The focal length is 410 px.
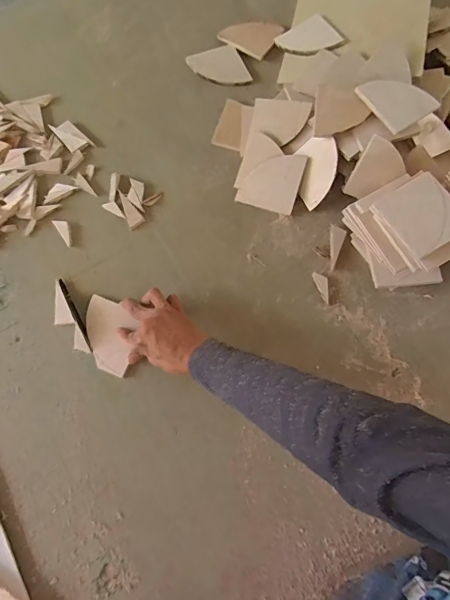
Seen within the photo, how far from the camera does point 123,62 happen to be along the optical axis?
769 millimetres

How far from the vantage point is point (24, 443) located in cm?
56.9

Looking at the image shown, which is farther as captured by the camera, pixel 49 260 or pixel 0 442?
pixel 49 260

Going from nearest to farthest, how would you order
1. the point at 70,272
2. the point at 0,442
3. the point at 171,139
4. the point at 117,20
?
the point at 0,442, the point at 70,272, the point at 171,139, the point at 117,20

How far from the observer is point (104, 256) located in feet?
2.171

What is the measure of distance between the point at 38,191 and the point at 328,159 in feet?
1.591

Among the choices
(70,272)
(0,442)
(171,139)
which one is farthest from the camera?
(171,139)

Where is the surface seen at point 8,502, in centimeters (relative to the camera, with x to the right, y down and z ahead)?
(-29.2, 27.3, 54.4)

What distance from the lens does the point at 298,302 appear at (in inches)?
25.30

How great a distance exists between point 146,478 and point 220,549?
0.132m

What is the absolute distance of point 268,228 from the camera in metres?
0.687

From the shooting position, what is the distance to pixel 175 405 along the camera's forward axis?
1.933 feet

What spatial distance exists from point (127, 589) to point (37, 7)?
105.4 centimetres

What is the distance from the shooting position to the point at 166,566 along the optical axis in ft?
1.724

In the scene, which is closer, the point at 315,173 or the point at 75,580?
the point at 75,580

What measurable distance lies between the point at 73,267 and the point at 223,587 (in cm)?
50.1

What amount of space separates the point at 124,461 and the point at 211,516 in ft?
0.458

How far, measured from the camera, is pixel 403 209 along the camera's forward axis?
553 mm

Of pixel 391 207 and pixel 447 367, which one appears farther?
pixel 447 367

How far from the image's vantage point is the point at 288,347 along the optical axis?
2.037ft

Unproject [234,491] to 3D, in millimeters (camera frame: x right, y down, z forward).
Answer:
(13, 263, 556)

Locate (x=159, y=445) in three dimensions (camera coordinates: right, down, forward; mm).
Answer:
(-93, 206, 573)

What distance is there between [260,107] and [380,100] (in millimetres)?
196
